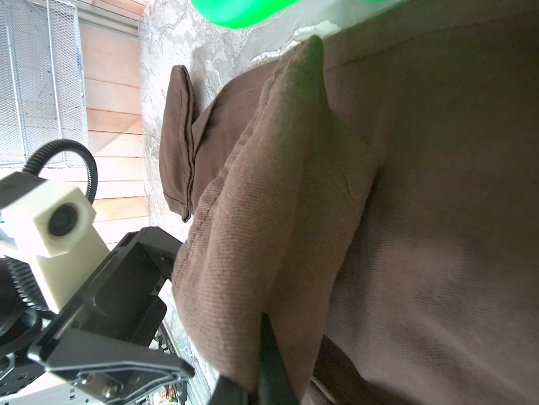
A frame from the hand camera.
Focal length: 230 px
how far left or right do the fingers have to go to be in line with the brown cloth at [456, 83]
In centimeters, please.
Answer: 9 to the right
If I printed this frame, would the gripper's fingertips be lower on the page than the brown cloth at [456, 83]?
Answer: yes
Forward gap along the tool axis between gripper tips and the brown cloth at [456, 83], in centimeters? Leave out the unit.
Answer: 5
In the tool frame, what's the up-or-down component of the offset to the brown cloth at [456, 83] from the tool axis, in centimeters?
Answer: 9 up
